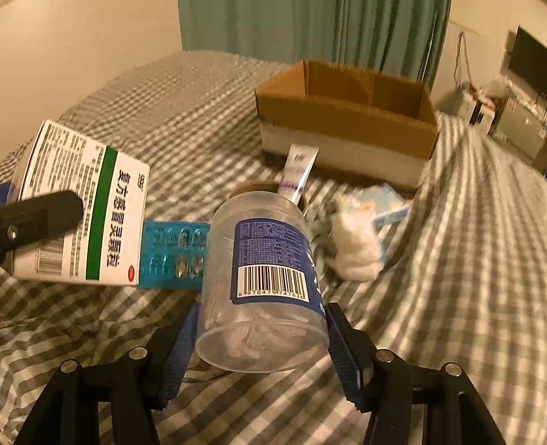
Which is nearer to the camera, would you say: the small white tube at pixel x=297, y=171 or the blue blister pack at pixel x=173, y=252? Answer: the blue blister pack
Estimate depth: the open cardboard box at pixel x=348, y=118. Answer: 0.26 m
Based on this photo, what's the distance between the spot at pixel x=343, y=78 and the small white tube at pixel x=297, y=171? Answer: 0.25 m
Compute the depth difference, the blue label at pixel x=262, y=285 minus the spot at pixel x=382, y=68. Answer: -1.79 m
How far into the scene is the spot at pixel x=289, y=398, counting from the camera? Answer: 0.13 m
